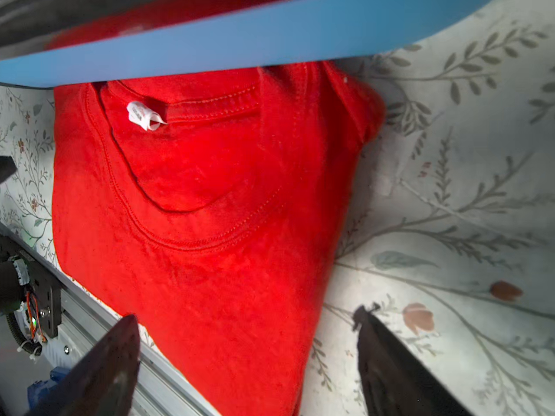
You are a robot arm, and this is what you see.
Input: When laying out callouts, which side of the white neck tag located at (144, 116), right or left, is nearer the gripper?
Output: right
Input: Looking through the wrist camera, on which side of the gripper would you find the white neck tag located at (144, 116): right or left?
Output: left
